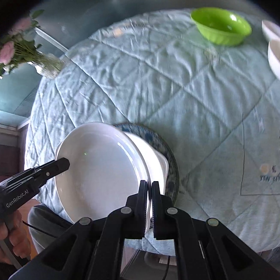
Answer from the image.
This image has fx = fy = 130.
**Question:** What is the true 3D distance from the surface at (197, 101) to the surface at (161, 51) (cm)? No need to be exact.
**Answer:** ~14 cm

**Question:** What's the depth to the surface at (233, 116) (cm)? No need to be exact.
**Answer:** ~16 cm

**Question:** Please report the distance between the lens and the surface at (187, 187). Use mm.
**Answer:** ~171 mm

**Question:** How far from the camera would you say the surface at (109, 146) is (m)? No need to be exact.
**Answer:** ~0.16 m

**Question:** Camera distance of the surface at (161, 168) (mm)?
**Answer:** ~161 mm

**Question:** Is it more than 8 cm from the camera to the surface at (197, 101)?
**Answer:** yes

